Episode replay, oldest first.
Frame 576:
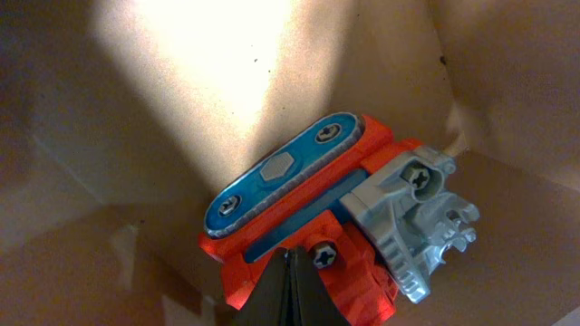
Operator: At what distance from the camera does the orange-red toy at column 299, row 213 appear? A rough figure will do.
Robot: Depth: 4 inches.
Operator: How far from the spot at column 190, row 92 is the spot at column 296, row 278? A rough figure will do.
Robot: Close to 4 inches.
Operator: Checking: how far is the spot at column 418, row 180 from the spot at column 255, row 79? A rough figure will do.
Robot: I'd say 3 inches.
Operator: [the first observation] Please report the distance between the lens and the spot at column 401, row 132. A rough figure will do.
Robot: 6 inches or so.
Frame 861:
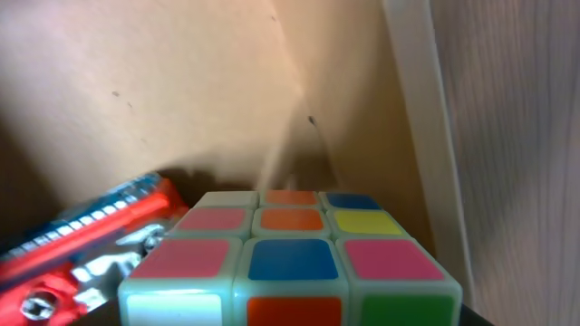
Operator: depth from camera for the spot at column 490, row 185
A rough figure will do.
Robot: Approximately 9 inches.
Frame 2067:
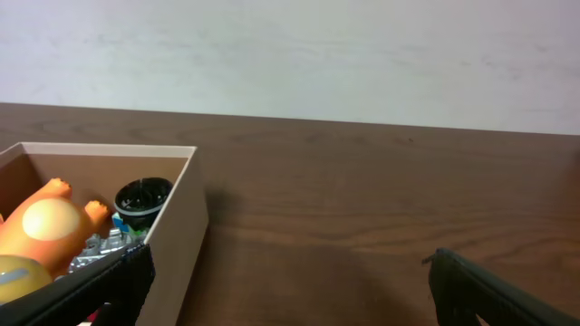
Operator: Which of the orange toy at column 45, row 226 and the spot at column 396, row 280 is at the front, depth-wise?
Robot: Looks like the orange toy at column 45, row 226.
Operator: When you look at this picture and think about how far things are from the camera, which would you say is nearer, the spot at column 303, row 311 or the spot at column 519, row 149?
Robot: The closer one is the spot at column 303, row 311.
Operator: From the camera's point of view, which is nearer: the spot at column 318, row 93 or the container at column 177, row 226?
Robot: It's the container at column 177, row 226.
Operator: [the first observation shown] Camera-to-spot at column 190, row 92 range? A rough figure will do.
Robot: Somewhere near 5 inches.
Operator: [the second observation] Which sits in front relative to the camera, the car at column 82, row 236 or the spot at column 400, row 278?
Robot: The spot at column 400, row 278 is closest.
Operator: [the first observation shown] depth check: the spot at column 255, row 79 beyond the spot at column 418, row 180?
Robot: Yes.
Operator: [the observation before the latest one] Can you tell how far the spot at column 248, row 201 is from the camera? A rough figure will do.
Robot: It's roughly 4 inches from the lens.
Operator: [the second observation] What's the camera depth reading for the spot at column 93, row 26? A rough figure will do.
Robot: 5 inches or so.
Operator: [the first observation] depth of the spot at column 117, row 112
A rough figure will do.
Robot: Roughly 5 inches from the viewpoint.
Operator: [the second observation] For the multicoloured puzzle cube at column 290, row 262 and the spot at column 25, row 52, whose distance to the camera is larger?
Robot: The more distant is the spot at column 25, row 52.
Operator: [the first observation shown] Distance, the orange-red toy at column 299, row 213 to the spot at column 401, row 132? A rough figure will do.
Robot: Estimated: 3 inches.
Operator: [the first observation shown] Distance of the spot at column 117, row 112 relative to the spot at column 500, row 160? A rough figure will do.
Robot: About 8 inches apart.
